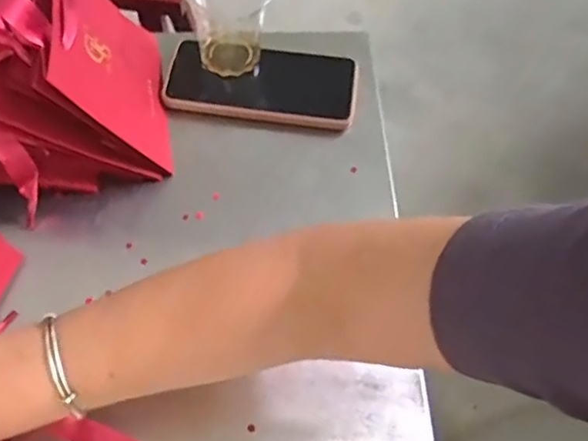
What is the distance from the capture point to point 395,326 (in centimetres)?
29.6

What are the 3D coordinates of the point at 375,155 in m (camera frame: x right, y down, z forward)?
(0.066, -0.055, 0.507)

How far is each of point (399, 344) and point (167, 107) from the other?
0.301 m

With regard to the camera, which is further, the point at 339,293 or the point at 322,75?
the point at 322,75

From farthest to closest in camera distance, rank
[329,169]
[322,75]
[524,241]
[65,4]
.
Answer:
[322,75], [329,169], [65,4], [524,241]

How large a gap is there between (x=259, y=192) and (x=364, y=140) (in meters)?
0.109

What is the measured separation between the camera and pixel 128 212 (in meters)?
0.456

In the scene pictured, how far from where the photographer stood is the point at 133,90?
457 millimetres

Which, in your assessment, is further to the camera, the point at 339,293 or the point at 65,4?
the point at 65,4

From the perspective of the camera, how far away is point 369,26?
1.760 m

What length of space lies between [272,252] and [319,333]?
1.90 inches

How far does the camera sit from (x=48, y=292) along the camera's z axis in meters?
0.413

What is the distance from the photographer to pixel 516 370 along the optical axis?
0.243 metres

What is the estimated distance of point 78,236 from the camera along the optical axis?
1.441 ft

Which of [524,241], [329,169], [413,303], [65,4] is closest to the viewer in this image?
[524,241]

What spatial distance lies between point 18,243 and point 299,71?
0.940ft

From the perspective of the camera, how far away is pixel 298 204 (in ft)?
1.529

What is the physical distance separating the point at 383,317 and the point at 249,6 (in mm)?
1701

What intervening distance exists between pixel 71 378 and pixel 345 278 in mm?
153

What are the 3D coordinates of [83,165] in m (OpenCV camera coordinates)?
(-0.166, -0.044, 0.447)

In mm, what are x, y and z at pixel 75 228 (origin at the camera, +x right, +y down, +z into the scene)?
(-171, 6, 443)

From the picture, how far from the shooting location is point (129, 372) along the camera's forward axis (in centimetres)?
30.3

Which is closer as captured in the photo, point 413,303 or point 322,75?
point 413,303
